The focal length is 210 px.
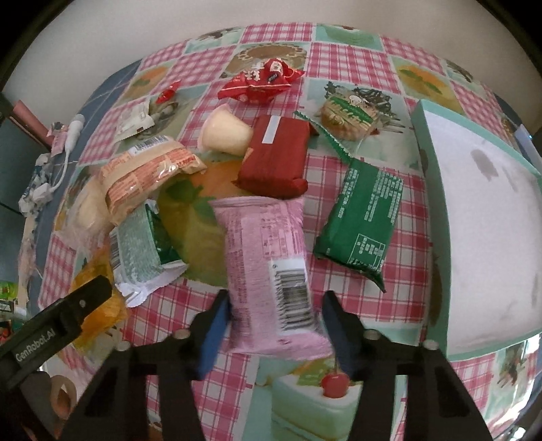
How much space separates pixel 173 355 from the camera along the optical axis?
0.204ft

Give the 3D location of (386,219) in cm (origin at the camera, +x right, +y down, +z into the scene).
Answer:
(7.0, -1.2, 11.7)

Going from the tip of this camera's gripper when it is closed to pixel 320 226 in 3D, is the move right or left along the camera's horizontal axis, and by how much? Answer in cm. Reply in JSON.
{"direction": "right", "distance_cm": 3.2}

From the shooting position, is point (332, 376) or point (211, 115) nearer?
point (332, 376)

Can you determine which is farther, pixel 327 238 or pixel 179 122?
pixel 179 122

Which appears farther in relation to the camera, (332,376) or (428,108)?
(428,108)

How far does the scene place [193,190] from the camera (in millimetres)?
169

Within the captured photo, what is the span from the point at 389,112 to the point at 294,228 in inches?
7.11

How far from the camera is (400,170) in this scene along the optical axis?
15.1 centimetres

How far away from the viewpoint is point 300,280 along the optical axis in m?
0.110

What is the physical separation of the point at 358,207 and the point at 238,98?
0.161 m

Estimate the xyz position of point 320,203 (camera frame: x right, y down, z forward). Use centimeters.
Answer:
(3.4, -2.6, 15.2)

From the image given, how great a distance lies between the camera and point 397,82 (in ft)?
0.596

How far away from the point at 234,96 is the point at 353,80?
0.147m

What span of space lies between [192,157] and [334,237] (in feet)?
0.428

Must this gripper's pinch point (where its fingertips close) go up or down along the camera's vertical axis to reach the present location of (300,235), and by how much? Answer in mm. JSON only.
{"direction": "up", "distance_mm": 38}

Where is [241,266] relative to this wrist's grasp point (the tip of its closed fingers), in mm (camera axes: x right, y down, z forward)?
(-19, -22, -19)

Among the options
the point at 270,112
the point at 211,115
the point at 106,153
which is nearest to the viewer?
the point at 211,115

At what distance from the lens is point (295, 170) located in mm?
134

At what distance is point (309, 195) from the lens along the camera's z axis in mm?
154

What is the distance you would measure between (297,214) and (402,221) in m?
0.088

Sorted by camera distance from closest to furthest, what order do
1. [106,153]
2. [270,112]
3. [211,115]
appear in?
[211,115] → [270,112] → [106,153]

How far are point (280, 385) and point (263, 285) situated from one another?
80mm

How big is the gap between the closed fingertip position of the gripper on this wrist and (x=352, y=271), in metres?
0.056

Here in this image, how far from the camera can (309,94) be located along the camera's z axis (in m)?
0.186

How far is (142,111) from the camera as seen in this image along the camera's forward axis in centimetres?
19.5

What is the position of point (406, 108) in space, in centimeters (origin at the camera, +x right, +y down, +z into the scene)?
(15.2, -15.1, 17.0)
